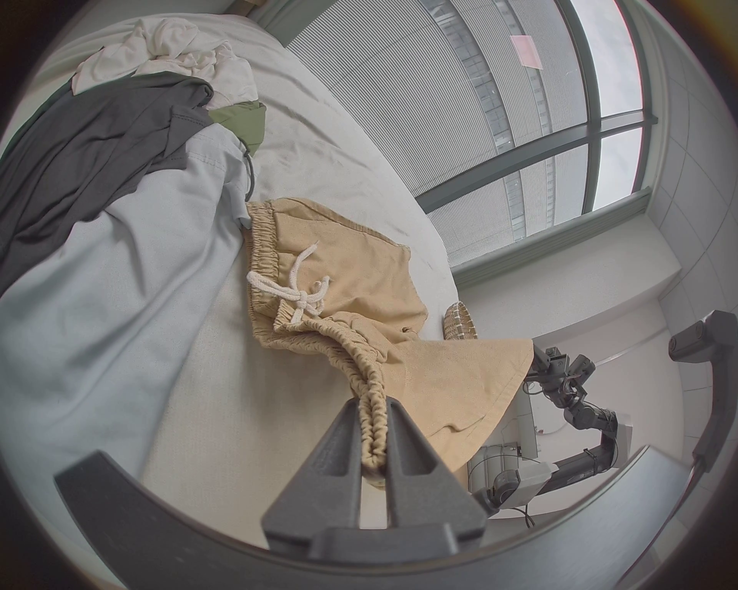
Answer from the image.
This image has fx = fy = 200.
Pixel (214,143) is how far from the camera?
Options: 0.208 m | 0.297 m | 0.145 m
Answer: 0.145 m
Judge whether pixel (457,212) lies more than 2 m away from the camera.
Options: No | Yes
Answer: No
Out of pixel (303,410) and pixel (506,136), which is closer in?
Options: pixel (303,410) | pixel (506,136)
Answer: pixel (303,410)
Which lies at the greater depth: pixel (424,180) or pixel (524,328)?
Options: pixel (424,180) | pixel (524,328)
Answer: pixel (524,328)
What's the depth of pixel (307,138) in this frame?
Options: 0.243 m | 0.355 m
Answer: 0.355 m
